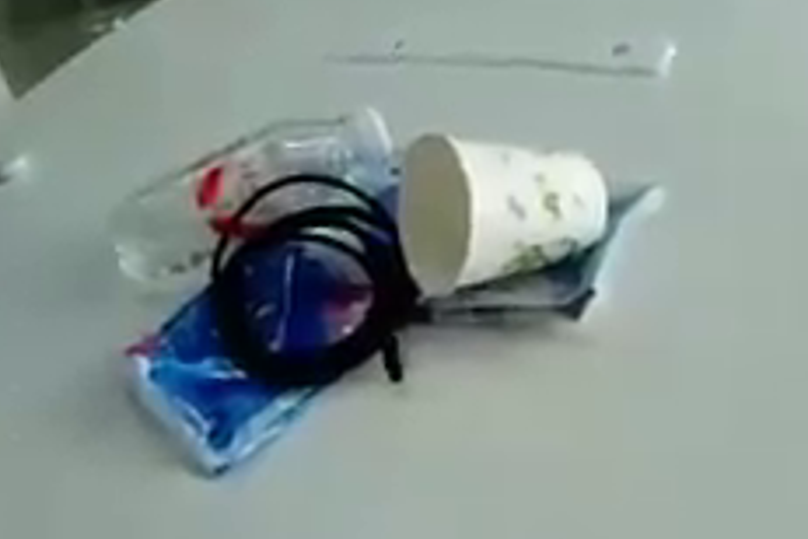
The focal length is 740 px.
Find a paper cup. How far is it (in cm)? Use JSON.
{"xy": [487, 211], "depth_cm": 30.2}
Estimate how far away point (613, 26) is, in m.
0.575
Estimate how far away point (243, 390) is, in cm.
34.7
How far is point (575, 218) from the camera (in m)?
0.328
